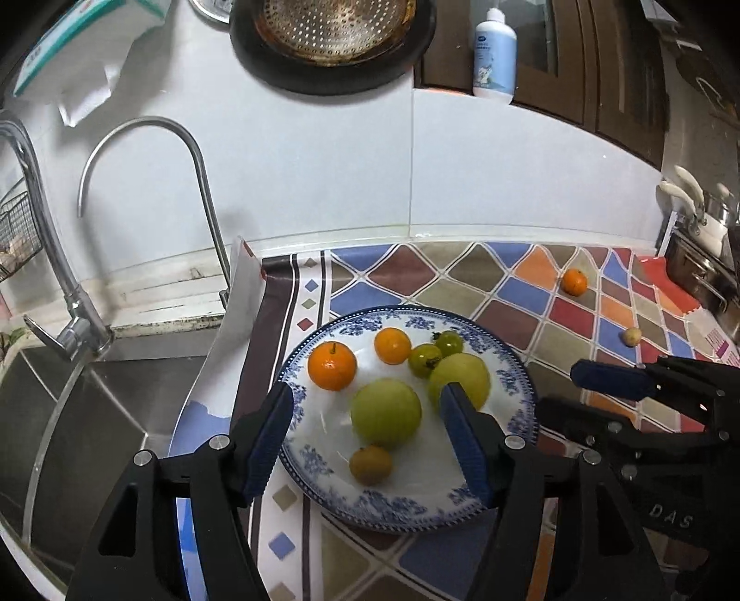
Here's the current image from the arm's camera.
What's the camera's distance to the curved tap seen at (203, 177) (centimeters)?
20.7
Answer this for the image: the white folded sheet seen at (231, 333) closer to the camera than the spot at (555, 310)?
Yep
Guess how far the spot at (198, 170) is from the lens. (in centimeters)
20.1
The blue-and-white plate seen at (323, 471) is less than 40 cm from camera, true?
Yep
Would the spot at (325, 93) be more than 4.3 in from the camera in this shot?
Yep
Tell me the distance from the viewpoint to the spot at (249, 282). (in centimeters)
30.4
